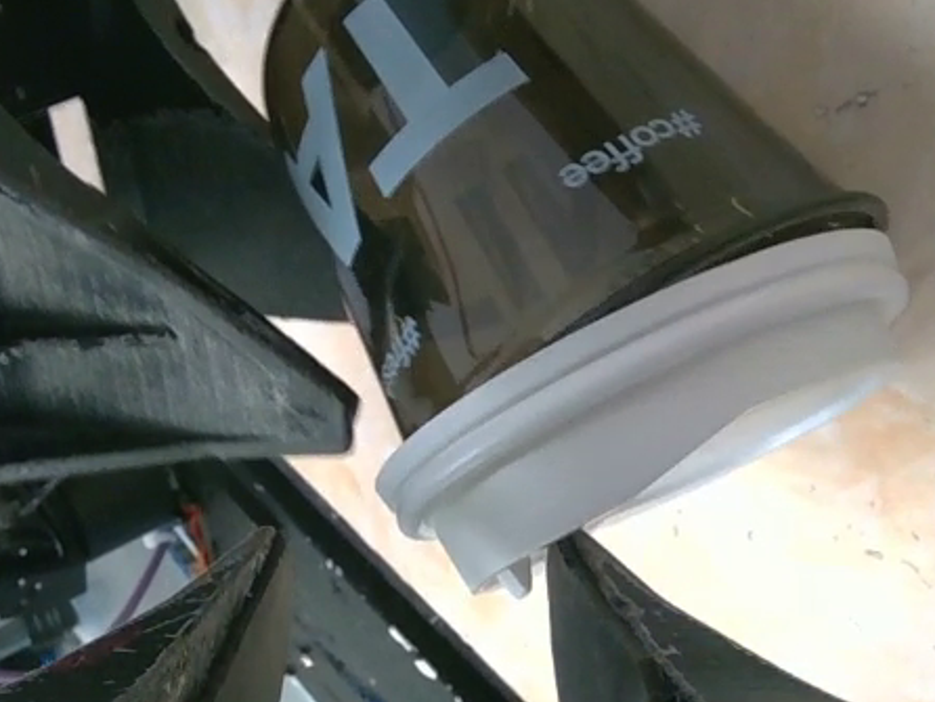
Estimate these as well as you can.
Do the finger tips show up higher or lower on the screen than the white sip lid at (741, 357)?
Lower
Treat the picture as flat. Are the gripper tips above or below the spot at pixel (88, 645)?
Above
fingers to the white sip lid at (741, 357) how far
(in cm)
Around 6.2 centimetres
